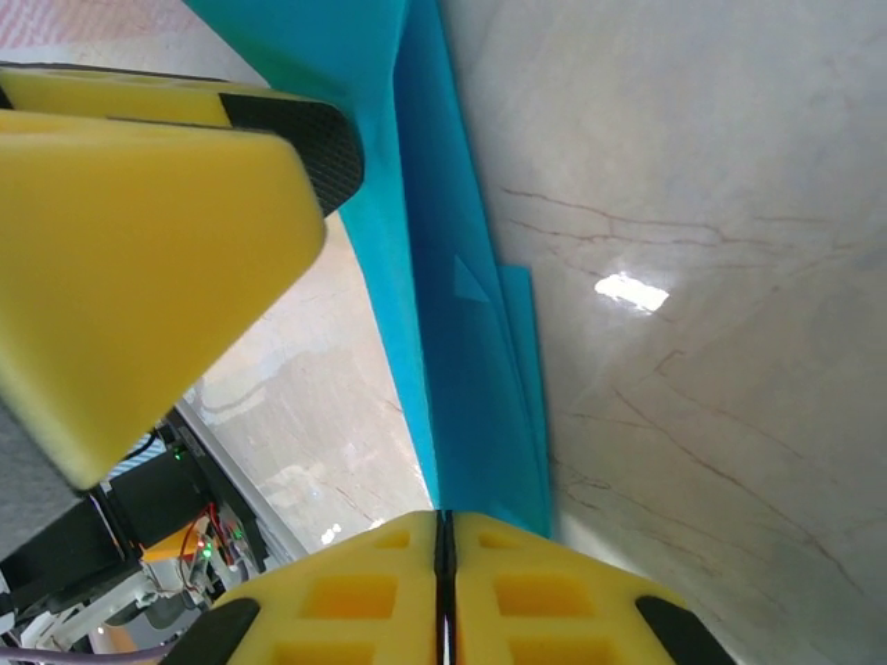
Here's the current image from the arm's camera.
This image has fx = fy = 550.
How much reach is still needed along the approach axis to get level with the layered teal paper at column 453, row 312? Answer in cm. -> 1.5 centimetres.
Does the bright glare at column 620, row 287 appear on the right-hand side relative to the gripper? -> Yes.
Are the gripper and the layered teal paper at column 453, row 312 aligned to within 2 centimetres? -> No.
